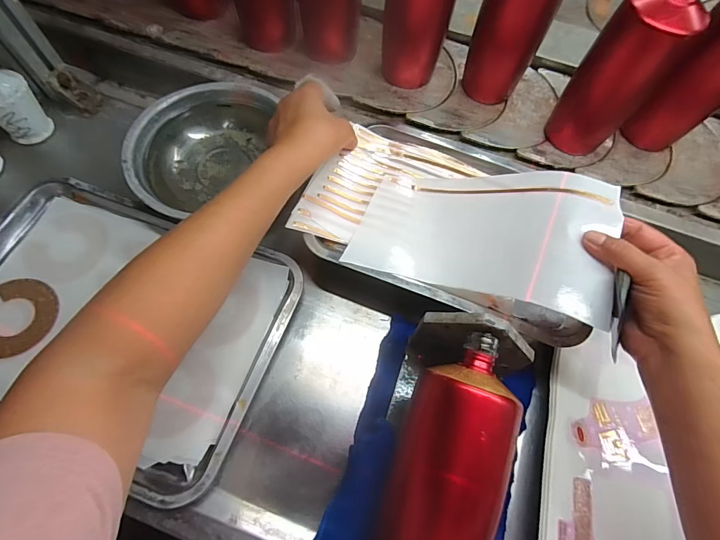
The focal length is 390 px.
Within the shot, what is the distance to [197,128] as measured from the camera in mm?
494

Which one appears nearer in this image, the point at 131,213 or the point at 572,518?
the point at 572,518

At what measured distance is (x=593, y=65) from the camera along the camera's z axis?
0.44 metres

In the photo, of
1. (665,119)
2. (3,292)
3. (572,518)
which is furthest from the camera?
(665,119)

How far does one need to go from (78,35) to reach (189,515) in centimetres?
62.5

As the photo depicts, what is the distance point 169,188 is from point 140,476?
0.31 meters

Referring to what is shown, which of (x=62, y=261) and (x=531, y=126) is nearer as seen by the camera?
(x=62, y=261)

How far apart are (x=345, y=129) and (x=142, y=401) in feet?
0.97

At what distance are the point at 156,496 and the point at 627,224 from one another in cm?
46.9

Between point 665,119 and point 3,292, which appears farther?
point 665,119

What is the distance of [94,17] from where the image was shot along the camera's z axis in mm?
573

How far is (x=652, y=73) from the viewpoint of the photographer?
41.7 cm

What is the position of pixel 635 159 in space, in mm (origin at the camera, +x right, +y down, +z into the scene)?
(363, -145, 519)

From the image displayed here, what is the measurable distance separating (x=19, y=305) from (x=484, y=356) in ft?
1.56

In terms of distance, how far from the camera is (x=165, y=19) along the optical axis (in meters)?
0.58

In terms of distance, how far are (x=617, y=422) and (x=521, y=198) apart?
0.24 metres

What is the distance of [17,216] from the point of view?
447 millimetres

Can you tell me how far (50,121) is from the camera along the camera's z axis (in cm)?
51.7

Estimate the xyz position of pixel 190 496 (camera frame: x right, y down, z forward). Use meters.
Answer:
(-0.145, 0.195, 0.338)

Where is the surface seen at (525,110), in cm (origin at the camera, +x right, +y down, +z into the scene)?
(23.2, -22.4, 55.1)

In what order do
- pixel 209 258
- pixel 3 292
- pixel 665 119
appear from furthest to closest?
pixel 665 119
pixel 3 292
pixel 209 258

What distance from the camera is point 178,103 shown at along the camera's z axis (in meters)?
0.49

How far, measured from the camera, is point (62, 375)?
22.2 centimetres
